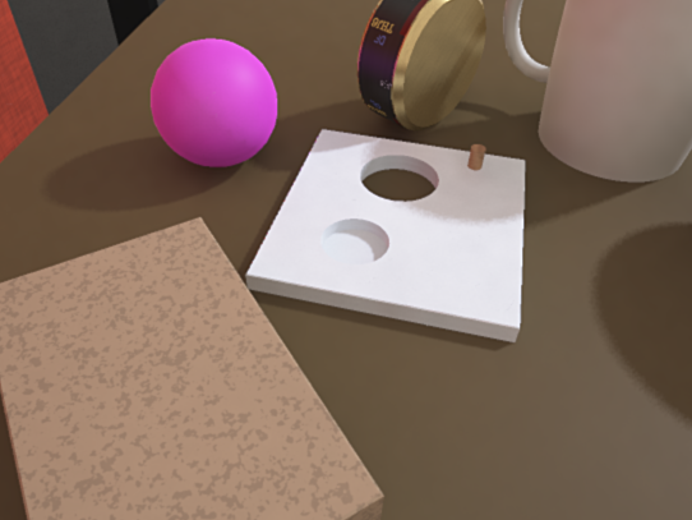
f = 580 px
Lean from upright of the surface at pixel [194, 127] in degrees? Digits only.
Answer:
10
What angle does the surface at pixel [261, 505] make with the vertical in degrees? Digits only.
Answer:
90
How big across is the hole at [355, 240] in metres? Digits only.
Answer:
0.032
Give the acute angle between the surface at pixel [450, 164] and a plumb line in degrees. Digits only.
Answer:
90
